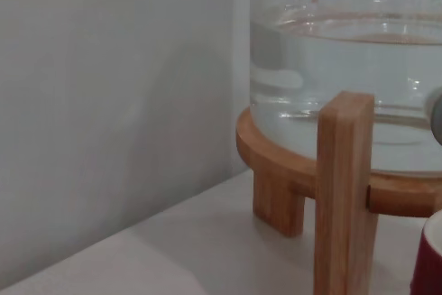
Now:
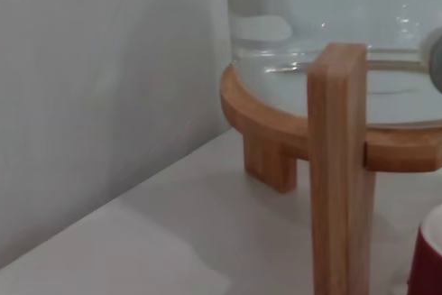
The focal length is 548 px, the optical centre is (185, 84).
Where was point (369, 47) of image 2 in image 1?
[376, 101]
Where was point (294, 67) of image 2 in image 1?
[307, 114]
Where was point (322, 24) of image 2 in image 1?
[335, 76]
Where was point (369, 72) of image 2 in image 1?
[375, 124]
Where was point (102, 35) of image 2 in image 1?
[129, 72]
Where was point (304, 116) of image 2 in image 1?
[313, 158]
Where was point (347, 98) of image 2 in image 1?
[354, 141]
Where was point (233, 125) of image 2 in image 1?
[246, 163]
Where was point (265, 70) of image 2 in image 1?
[280, 115]
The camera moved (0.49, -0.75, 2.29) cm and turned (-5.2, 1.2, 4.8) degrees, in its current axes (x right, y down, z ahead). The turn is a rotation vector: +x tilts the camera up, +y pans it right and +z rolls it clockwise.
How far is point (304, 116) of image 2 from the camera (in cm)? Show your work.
In image 1: (313, 158)
Lens distortion: small
Corrected for the turn = (313, 158) rotated by (5.2, -1.2, -4.8) degrees = (304, 97)
Shift in y = 97 − 116 = -19 px
Pixels from centre = 97 − 84 = 13 px
Depth = (focal length × move down − pixels from centre × move ahead) ÷ shift = (548 × (-0.75) − 13 × 2.29) ÷ (-19) = (-411 − 29.77) ÷ (-19) = -440.77 ÷ (-19) = 23.2 cm
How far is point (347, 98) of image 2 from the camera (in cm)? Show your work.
In image 1: (354, 141)
Lens distortion: small
Corrected for the turn = (354, 141) rotated by (5.2, -1.2, -4.8) degrees = (343, 77)
Shift in y = 77 − 98 = -21 px
Pixels from centre = 77 − 84 = -7 px
Depth = (focal length × move down − pixels from centre × move ahead) ÷ shift = (548 × (-0.75) − (-7) × 2.29) ÷ (-21) = (-411 − (-16.03)) ÷ (-21) = -394.97 ÷ (-21) = 18.8 cm
